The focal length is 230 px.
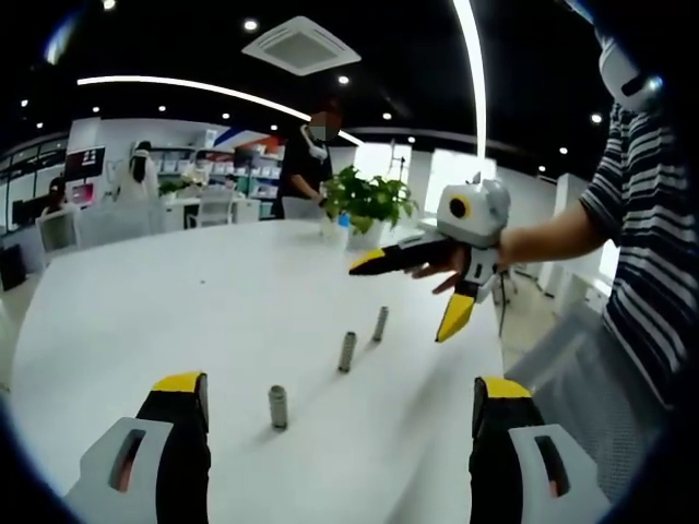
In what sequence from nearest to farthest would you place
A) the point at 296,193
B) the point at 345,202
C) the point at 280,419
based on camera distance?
the point at 280,419 → the point at 345,202 → the point at 296,193

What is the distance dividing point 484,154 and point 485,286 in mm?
5165

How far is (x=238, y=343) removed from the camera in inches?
11.22

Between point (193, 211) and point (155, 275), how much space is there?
95.78 inches

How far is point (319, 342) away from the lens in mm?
325

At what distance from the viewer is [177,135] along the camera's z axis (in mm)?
3057

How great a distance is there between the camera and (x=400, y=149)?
4832mm

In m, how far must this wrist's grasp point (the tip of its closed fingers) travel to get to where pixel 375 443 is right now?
0.125

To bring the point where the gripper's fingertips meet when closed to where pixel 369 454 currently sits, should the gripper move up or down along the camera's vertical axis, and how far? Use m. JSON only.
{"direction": "down", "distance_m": 0.111}

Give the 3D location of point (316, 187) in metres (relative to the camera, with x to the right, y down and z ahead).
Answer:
(-0.210, -0.572, 1.511)

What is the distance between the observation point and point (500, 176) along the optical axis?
3769mm

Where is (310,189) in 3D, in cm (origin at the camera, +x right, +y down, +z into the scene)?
(-23.4, -52.8, 143.2)

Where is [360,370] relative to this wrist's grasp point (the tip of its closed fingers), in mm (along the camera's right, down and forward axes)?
(15, 71, 163)

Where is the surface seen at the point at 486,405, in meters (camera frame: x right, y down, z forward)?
(0.058, 0.056, 0.071)

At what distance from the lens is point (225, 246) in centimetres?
71.1

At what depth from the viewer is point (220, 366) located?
23.6 cm

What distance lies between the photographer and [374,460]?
15.7 cm

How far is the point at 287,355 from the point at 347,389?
0.093 meters

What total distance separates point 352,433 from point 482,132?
4.383 m

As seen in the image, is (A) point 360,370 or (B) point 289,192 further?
(B) point 289,192

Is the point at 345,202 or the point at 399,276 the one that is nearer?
the point at 399,276

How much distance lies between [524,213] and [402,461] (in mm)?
5158

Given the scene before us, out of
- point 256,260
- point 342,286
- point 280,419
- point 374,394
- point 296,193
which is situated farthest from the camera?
point 296,193

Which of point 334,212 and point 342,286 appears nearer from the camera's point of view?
point 342,286

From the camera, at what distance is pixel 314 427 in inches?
7.34

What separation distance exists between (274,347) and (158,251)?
597 mm

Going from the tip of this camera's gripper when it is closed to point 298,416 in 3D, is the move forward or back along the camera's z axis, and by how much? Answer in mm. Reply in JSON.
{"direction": "forward", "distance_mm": 81}
